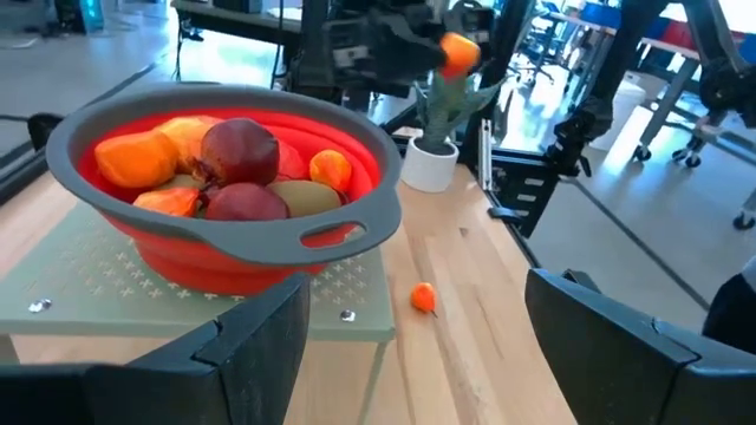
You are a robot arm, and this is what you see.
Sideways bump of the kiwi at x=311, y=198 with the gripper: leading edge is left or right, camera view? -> Left.
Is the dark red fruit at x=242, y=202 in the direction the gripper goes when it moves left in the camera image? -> Yes.
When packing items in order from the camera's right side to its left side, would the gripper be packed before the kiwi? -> Yes.
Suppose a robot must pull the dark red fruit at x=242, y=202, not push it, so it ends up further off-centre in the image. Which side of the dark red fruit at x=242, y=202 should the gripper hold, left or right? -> Left.
